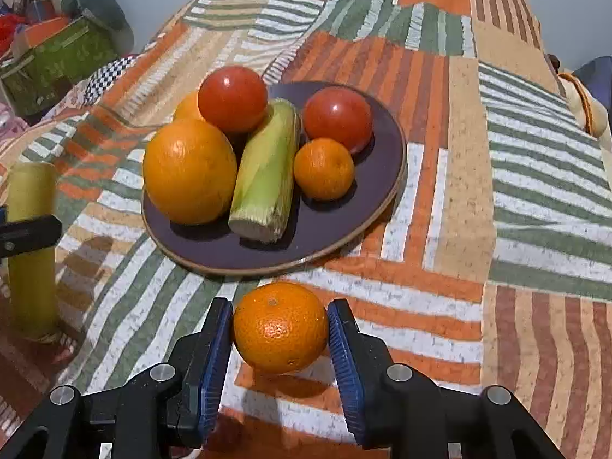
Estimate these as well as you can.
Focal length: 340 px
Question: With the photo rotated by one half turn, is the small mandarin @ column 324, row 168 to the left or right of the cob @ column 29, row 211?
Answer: left

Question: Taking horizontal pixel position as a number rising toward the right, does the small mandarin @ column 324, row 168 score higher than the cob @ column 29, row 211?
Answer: yes

